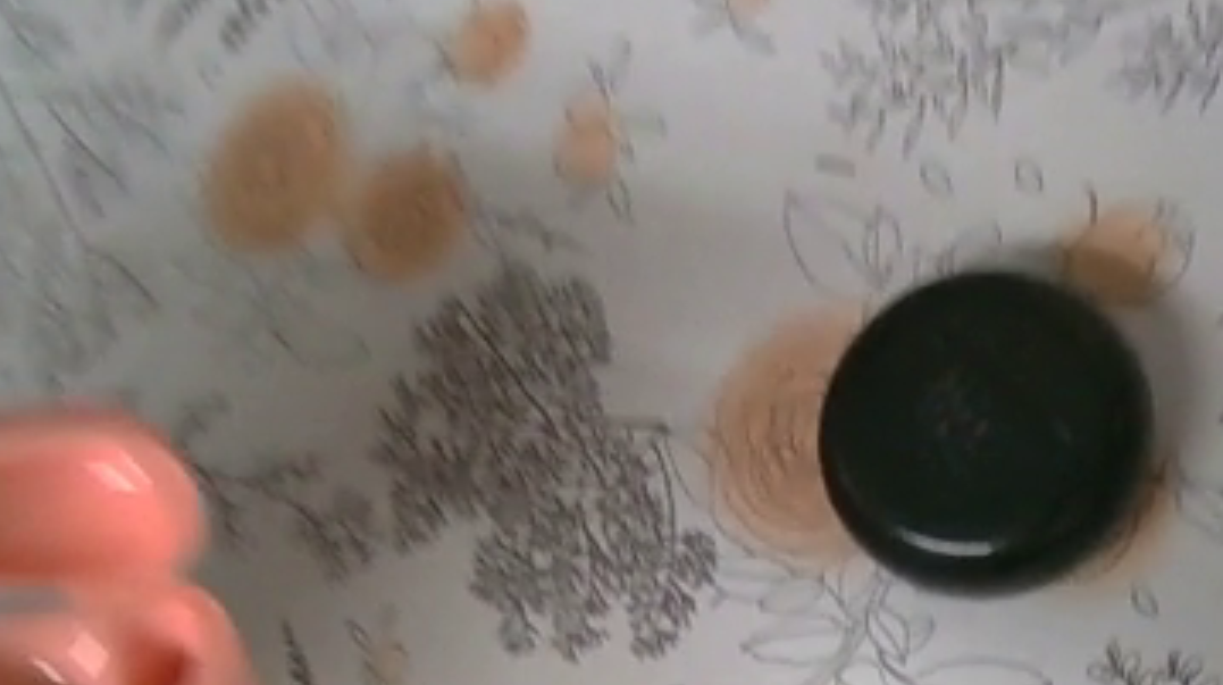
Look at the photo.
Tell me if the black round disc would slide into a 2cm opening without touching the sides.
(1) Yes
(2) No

(2)

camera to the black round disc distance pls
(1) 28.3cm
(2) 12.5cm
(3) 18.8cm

(3)

